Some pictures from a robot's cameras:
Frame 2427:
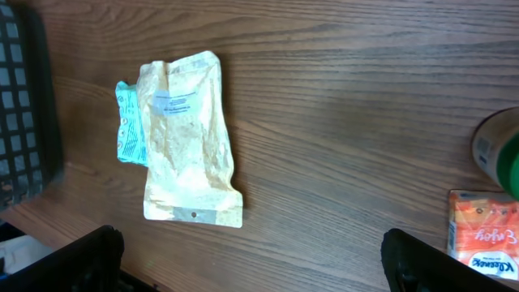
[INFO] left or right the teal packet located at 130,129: left
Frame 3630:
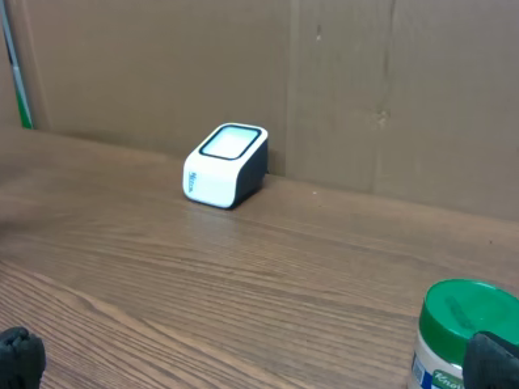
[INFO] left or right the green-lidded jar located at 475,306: right
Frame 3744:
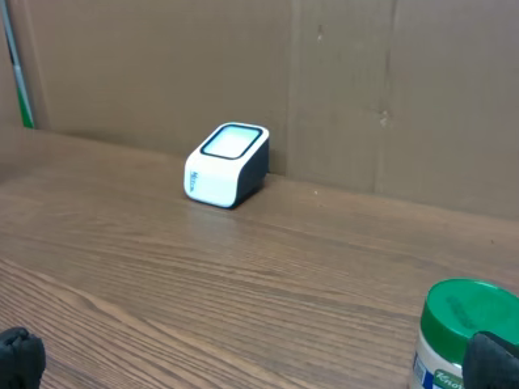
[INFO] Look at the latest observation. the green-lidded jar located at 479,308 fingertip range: 23 cm
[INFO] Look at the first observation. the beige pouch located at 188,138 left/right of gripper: left
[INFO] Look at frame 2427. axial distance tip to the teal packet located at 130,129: 30 cm
